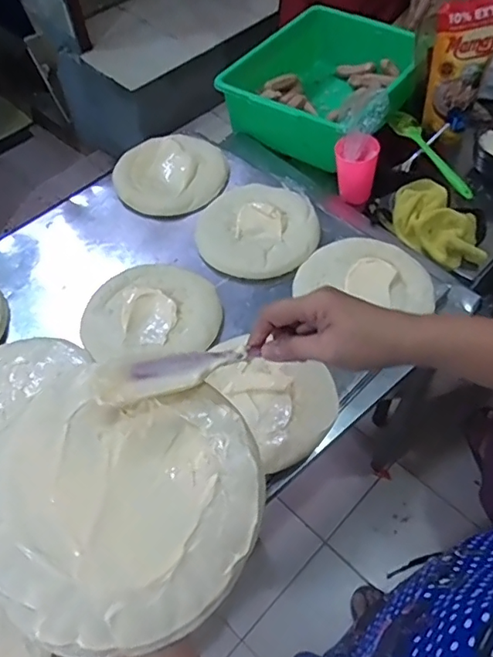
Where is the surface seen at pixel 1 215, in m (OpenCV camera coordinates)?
(-0.957, -0.440, 2.075)

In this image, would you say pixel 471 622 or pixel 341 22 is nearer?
pixel 471 622

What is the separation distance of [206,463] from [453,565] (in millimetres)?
181

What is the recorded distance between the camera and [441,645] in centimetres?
23.8

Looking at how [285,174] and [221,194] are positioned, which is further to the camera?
[285,174]

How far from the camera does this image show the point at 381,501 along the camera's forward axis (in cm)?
143.4

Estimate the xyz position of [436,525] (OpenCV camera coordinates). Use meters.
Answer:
(0.507, 0.527, 1.401)

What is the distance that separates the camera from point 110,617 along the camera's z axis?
1.145ft

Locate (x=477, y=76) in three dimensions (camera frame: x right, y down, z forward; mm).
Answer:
(443, -485, 1014)

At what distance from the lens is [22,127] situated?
8.484ft

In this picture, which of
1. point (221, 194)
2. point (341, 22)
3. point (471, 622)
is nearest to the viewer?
point (471, 622)

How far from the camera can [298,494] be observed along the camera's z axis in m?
1.427

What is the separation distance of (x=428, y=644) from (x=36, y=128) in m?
2.838

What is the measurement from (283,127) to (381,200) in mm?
241

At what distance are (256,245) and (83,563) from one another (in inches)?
23.16

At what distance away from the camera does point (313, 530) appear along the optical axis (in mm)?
1381

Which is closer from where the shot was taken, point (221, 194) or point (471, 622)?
point (471, 622)

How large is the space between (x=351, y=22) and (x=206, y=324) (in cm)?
83.2

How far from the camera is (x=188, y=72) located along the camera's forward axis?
6.037ft

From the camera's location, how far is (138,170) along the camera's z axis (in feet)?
3.228

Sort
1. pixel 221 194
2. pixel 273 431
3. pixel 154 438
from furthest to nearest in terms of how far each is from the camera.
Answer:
1. pixel 221 194
2. pixel 273 431
3. pixel 154 438

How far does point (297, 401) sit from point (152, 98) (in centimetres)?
145.8

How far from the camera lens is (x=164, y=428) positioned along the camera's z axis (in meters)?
0.401
